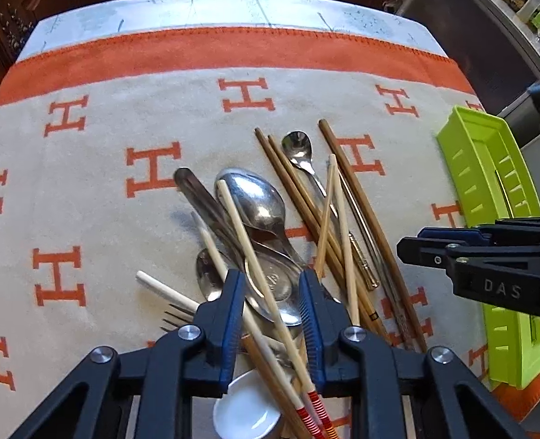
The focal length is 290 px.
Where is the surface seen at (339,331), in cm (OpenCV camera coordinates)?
(2.1, 3.4, 8.1)

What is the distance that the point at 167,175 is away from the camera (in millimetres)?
209

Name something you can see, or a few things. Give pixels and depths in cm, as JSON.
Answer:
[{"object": "white ceramic spoon", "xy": [245, 414], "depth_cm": 15.0}, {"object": "lime green slotted tray", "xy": [496, 213], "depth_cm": 20.6}]

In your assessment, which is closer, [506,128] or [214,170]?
[214,170]

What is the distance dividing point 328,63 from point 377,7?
87.9 cm

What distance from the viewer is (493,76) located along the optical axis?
0.528 meters

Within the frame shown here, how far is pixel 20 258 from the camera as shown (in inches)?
6.42

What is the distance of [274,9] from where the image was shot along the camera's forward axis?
315 mm

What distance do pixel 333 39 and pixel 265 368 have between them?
13.90 inches

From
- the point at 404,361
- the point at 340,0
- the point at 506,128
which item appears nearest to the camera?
the point at 404,361

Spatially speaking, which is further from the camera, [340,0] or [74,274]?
[340,0]

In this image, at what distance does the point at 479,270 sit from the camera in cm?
10.8

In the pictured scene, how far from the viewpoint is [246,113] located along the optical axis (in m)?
0.241

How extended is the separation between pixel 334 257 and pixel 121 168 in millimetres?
177

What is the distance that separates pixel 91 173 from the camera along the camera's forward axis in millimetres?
197

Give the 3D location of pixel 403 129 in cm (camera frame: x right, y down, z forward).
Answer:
(14.3, -9.4, 27.4)

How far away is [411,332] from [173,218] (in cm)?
20.7

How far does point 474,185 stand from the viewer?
233 millimetres
